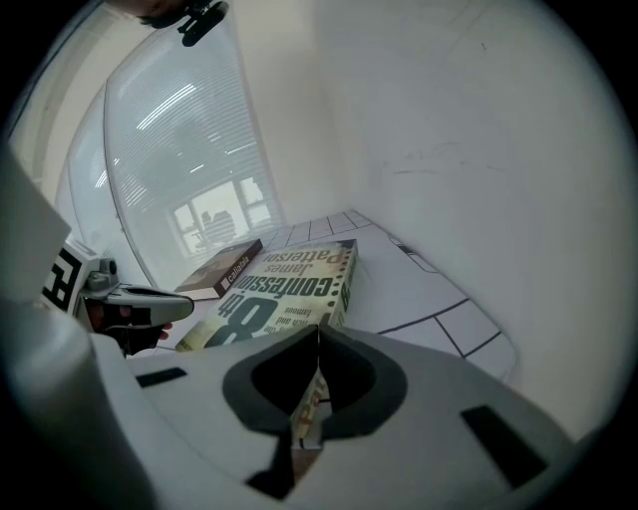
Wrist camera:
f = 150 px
Which is at less depth: point <239, 144> or the brown book at pixel <225, 269>?
Answer: the brown book at pixel <225, 269>
What depth would a depth sensor at the camera report for point <435, 347>?
Answer: 0.099 m
Which is nearer to us in this shot, point <393, 164> or point <316, 176>?
Answer: point <393, 164>
What's the depth to point <222, 236>?
Answer: 0.636 m
I'd like the distance from the camera to point <194, 278>.
Answer: 0.303 m
how far is it the brown book at pixel <225, 269> to point <222, 236>
Answer: 0.435 m
Point <366, 160>: more than 0.1 m from the lens or not? True or false?
Answer: true
